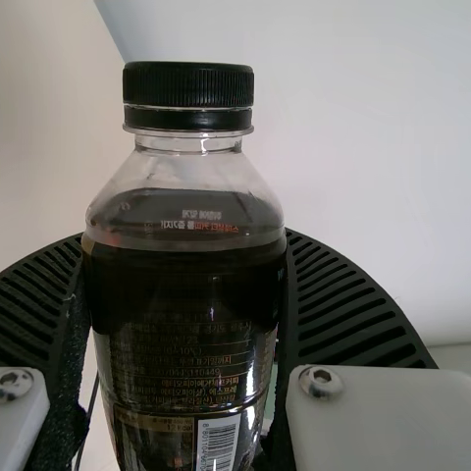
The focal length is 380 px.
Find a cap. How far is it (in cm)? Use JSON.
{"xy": [169, 95], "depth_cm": 9.6}
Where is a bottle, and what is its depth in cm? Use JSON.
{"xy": [183, 237], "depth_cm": 9.5}
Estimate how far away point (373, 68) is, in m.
0.53
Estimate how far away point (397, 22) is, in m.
0.47
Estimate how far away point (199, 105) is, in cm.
9.7
